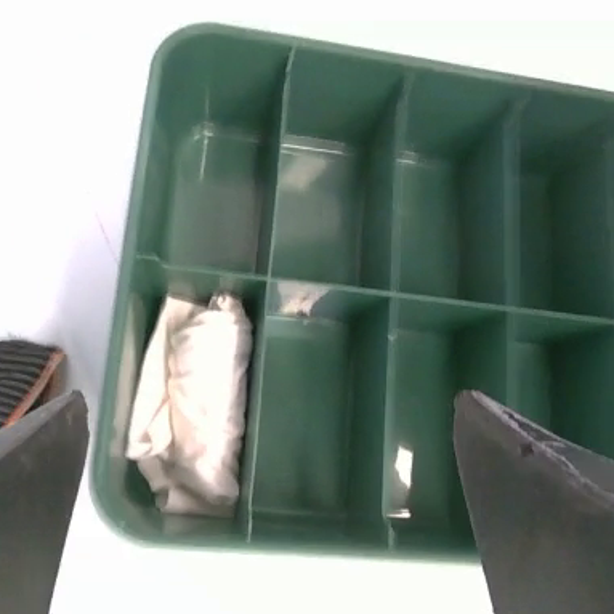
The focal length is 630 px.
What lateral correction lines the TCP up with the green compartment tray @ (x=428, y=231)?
It comes to 0.095m right.
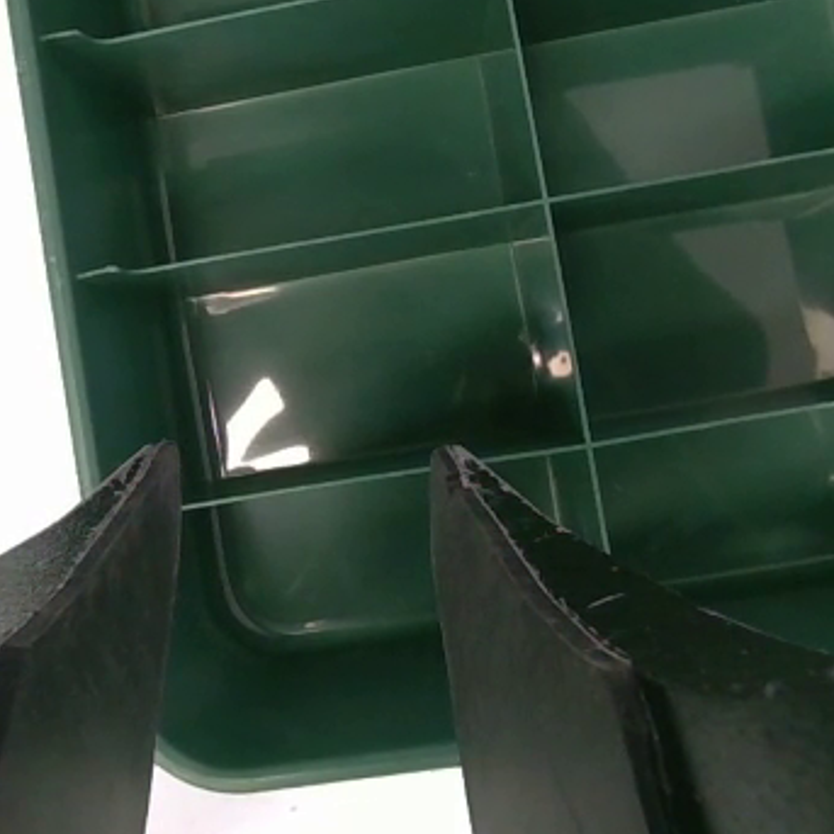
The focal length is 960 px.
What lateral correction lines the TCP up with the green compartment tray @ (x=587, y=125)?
It comes to 0.087m right.
